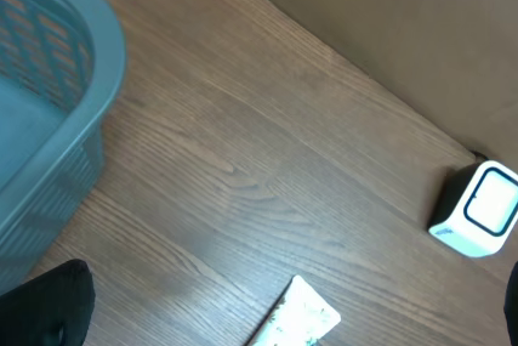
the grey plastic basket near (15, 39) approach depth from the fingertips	283 millimetres.
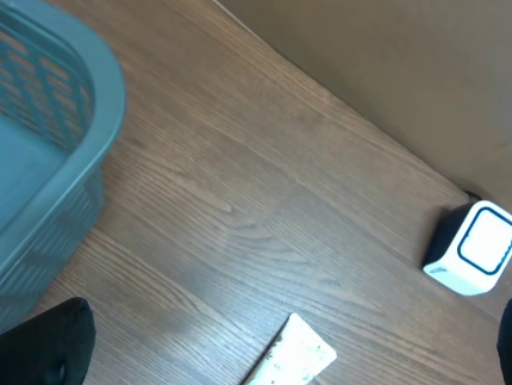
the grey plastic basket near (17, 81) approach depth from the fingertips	284 millimetres.
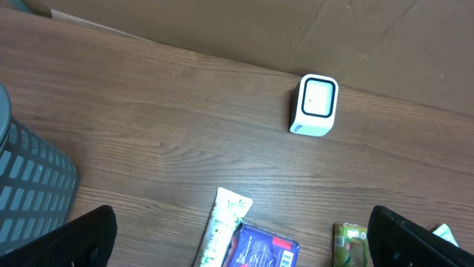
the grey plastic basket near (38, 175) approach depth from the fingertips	200 millimetres.
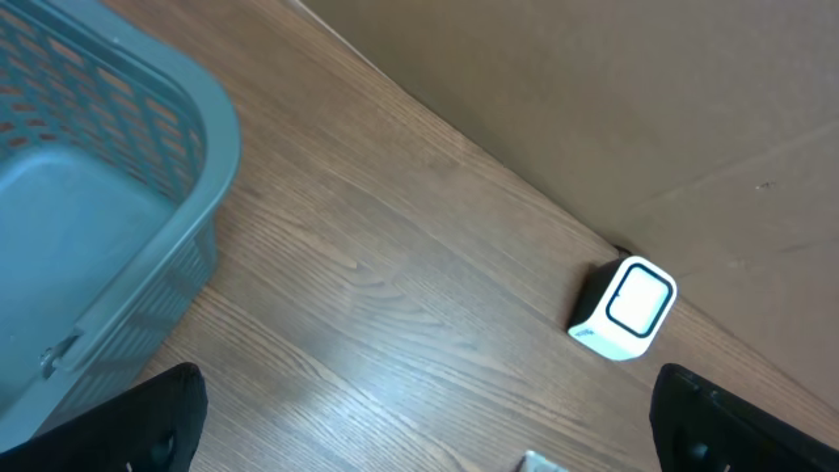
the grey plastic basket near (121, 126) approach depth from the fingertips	286 millimetres.
